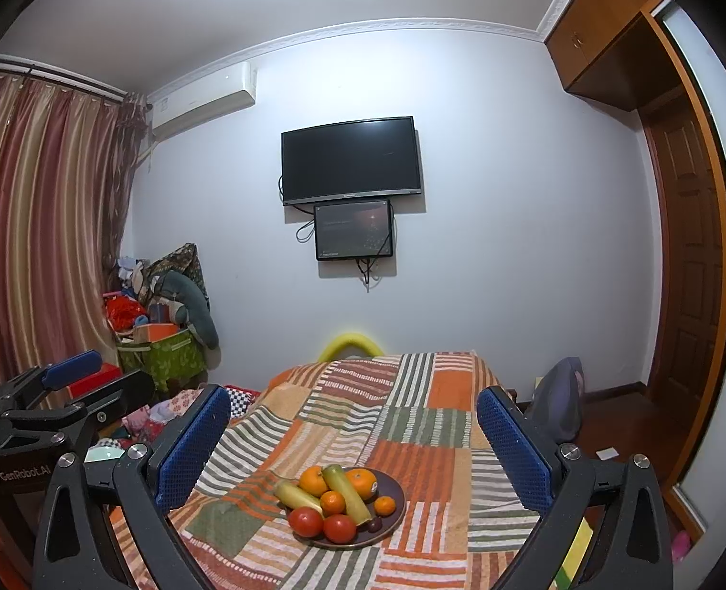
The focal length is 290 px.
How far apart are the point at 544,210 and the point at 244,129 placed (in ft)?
5.98

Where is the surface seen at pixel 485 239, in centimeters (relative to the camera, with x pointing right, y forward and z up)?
(63.8, 143.7, 29.3)

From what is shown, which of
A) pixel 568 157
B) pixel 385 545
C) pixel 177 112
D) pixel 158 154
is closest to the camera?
pixel 385 545

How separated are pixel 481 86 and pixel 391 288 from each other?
1328 mm

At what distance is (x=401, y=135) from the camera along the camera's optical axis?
4.455 ft

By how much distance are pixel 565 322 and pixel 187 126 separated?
2.77m

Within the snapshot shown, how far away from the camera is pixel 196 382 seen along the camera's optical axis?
1.69 metres

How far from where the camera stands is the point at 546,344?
1.46 meters

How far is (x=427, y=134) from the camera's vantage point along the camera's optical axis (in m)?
1.40

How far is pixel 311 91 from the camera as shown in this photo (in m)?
1.45

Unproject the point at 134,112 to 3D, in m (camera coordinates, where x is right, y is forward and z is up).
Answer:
(-1.684, 1.389, 1.402)

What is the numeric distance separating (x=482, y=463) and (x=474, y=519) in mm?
146

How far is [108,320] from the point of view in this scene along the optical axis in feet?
4.30

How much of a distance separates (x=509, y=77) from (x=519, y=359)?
1.70 meters

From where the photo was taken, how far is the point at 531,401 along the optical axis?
1.44m

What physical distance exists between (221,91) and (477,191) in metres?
1.65

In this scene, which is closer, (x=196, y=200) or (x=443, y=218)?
(x=443, y=218)

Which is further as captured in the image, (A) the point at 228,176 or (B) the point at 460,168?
(A) the point at 228,176

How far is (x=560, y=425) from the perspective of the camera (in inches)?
45.36

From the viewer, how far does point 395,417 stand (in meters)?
0.66

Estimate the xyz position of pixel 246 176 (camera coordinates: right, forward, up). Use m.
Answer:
(-0.688, 1.564, 0.716)

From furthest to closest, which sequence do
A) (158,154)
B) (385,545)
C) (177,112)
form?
1. (158,154)
2. (177,112)
3. (385,545)

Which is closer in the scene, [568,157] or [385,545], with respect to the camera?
[385,545]
